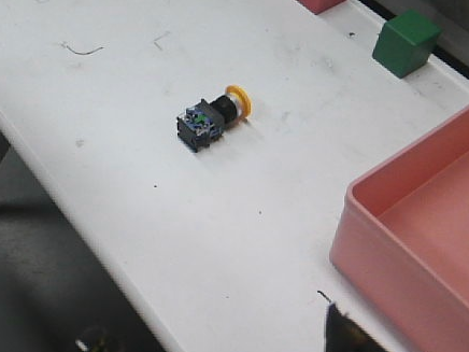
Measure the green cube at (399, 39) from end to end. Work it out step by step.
Real size ≈ 6.2 cm
Opposite edges: (382, 29), (427, 56)
Size in pixels = √((427 - 382)² + (56 - 29)²) = 52 px
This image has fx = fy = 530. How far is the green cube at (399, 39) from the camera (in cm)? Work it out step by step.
Depth = focal length · real size / size in pixels = 530 · 6.2 / 52 = 63.2 cm
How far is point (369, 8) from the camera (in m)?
0.692
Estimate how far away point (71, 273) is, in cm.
124.8
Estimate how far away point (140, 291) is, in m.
0.456
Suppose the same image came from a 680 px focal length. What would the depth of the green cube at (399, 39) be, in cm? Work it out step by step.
Depth = focal length · real size / size in pixels = 680 · 6.2 / 52 = 81.1 cm
